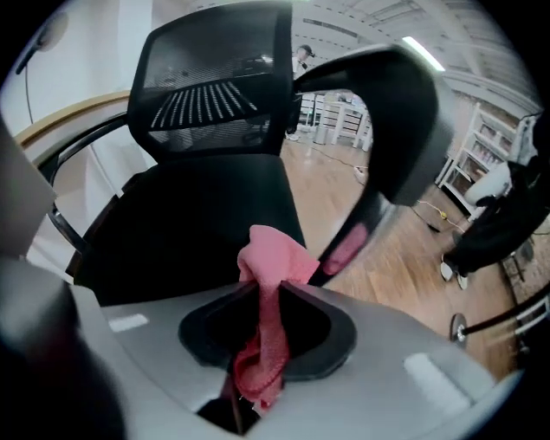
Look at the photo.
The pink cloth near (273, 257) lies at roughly 11.3 cm from the camera.
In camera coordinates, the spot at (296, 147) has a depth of 180.4 cm.
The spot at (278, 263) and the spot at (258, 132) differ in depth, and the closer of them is the spot at (278, 263).
